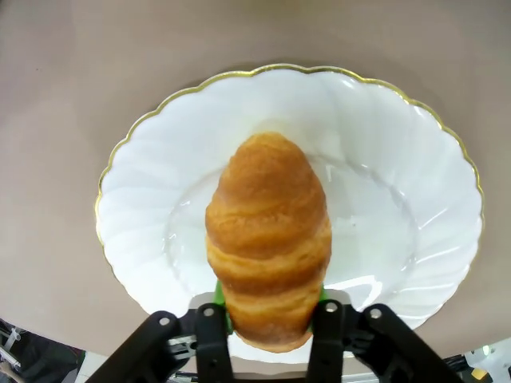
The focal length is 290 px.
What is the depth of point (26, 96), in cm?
11.7
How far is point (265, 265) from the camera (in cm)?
9.7
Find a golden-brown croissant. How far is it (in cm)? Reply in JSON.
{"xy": [268, 231], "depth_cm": 9.3}
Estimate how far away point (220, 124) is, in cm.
10.7
